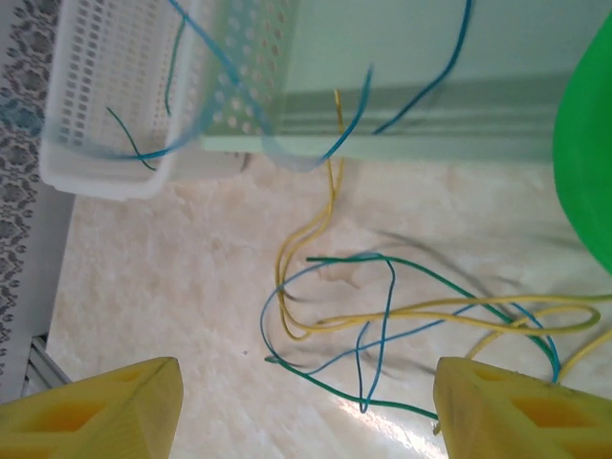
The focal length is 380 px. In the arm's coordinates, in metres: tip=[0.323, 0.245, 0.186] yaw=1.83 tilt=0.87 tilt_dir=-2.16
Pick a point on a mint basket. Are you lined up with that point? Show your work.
Mint basket: at (402, 67)
Where the gripper would land if it went straight down: (479, 326)
Offset right in the picture ~ -0.039 m
Offset up in the picture ~ 0.184 m
Picture right, in the arm's axes = (cos(yaw), sin(yaw)) = (cos(1.83), sin(1.83)) = (-0.256, 0.967)
Picture up, in the arm's axes = (-sin(yaw), cos(yaw)) = (-0.967, -0.256)
Move = offset right * picture right + offset up * picture up = -0.039 * (-0.256, 0.967) + 0.184 * (-0.967, -0.256) = (-0.168, -0.085) m
Goal = tip + move = (0.323, 0.245) + (-0.168, -0.085) = (0.155, 0.160) m
Distance to move = sqrt((-0.168)**2 + (-0.085)**2) = 0.188 m
Lined up (within 0.02 m)? 0.188 >= 0.02, so no
